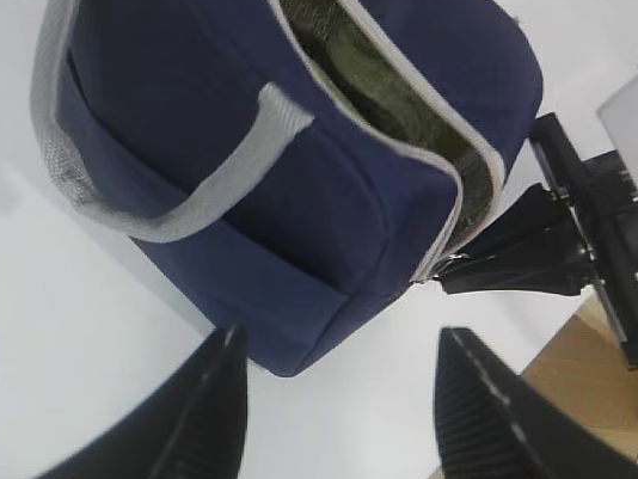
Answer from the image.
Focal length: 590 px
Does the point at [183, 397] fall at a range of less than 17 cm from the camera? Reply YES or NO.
YES.
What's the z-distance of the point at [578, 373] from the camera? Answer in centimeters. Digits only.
140.7
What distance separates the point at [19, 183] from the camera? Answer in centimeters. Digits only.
37.8
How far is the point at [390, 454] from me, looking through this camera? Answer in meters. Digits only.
0.382
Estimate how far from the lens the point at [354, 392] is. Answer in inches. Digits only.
15.4
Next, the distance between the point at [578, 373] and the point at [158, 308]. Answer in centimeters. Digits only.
128.7
